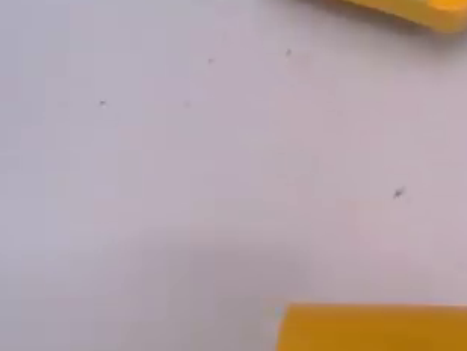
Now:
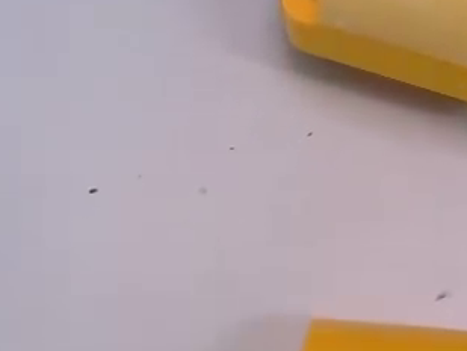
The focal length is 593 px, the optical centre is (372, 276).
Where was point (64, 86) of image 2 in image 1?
[63, 16]
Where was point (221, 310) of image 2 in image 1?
[215, 224]
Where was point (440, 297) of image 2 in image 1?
[401, 210]
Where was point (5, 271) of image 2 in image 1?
[36, 193]
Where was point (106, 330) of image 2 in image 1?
[123, 242]
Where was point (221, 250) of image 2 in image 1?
[213, 171]
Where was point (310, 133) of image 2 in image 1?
[287, 57]
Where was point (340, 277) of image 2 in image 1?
[315, 193]
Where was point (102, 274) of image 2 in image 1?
[115, 194]
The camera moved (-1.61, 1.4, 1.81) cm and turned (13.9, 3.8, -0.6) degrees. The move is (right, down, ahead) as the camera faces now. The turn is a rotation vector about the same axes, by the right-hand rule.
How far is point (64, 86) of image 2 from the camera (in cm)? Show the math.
In image 1: (63, 16)
Lens distortion: too large to triangulate
Estimated depth ≈ 13.4 cm
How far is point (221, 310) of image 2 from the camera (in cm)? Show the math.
In image 1: (215, 224)
Lens distortion: small
With the camera's turn undone = (215, 224) rotated by (-13.9, -3.8, 0.6) degrees = (170, 367)
Parallax in y = 367 - 310 = 57 px
Pixels from centre = 367 - 276 = 91 px
Depth = (focal length * move down - pixels from centre * move ahead) / parallax = (593 * 1.4 - 91 * 1.81) / 57 = (830.2 - 164.71) / 57 = 665.49 / 57 = 11.7 cm
